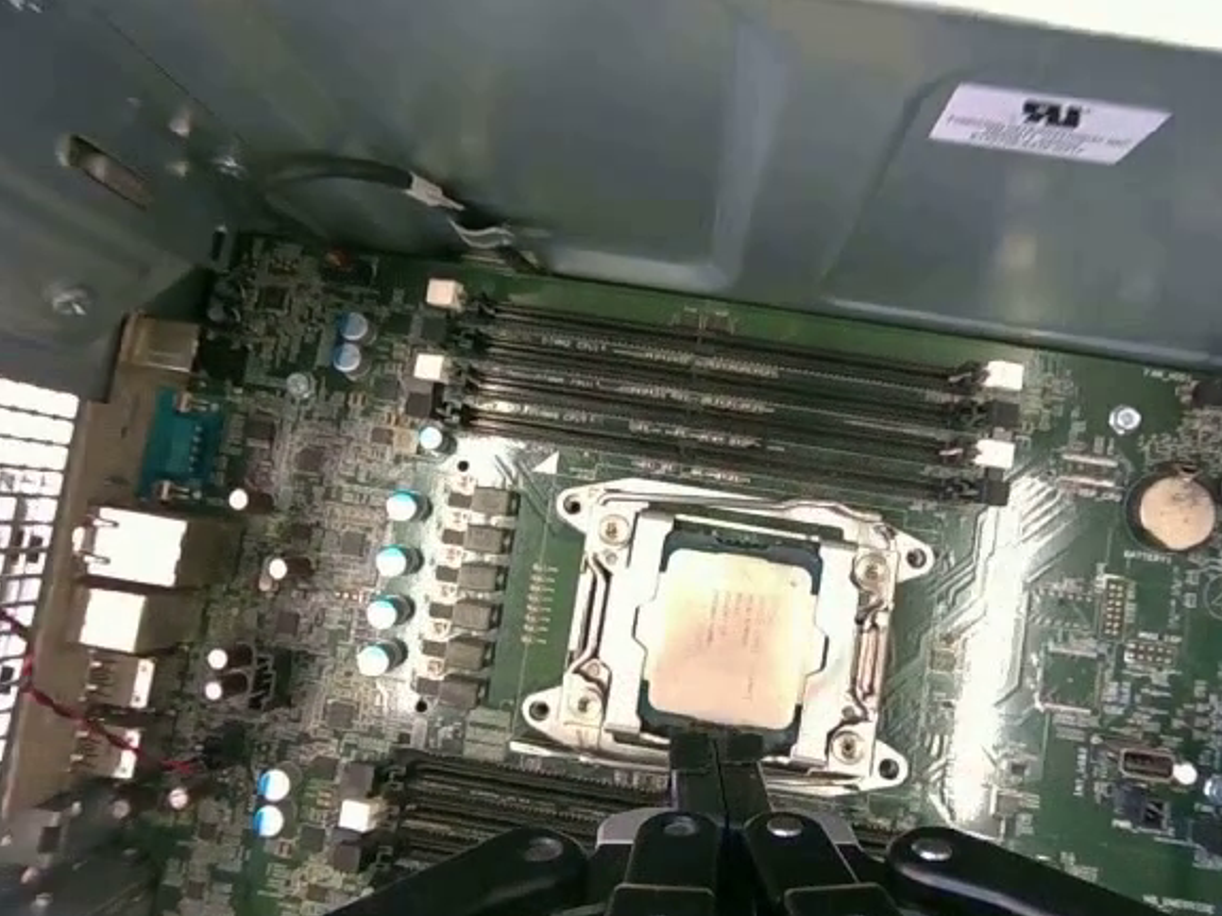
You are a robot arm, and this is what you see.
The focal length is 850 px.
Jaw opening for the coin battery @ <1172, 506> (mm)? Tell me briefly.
For the coin battery @ <1172, 506>, the width is 23 millimetres.
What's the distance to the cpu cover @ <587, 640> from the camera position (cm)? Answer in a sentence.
The distance between the lens and the cpu cover @ <587, 640> is 22.8 centimetres.
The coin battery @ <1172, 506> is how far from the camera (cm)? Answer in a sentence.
From where the picture was taken, the coin battery @ <1172, 506> is about 22.6 centimetres away.
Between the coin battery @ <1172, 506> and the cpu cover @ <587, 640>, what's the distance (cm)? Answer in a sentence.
The actual distance between the coin battery @ <1172, 506> and the cpu cover @ <587, 640> is close to 16.2 centimetres.
